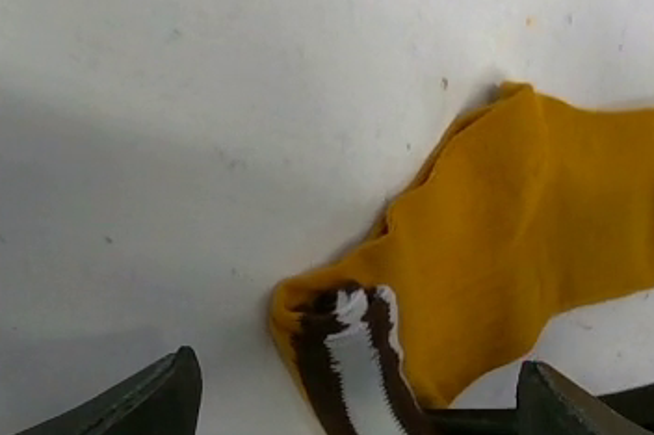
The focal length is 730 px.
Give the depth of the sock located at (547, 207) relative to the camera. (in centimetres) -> approx. 26.1 cm
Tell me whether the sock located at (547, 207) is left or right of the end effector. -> right
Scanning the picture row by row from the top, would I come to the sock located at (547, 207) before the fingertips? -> yes
